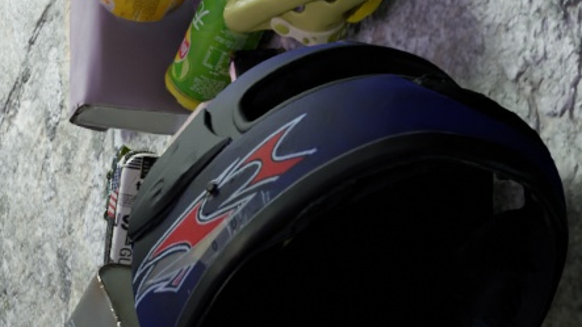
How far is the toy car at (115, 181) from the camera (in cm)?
139.0
